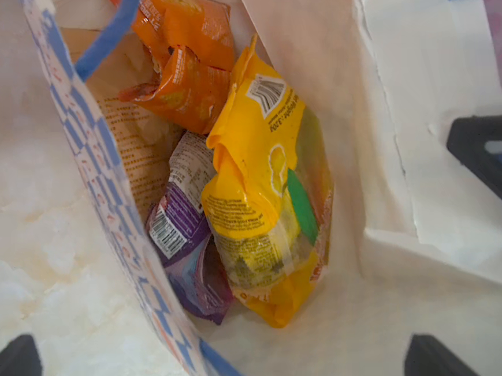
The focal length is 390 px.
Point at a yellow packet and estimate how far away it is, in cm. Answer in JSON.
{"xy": [267, 192], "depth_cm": 23.5}
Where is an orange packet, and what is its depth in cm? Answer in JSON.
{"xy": [183, 25], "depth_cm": 27.8}
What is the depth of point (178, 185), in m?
0.268
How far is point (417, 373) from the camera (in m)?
0.090
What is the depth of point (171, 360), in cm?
35.6
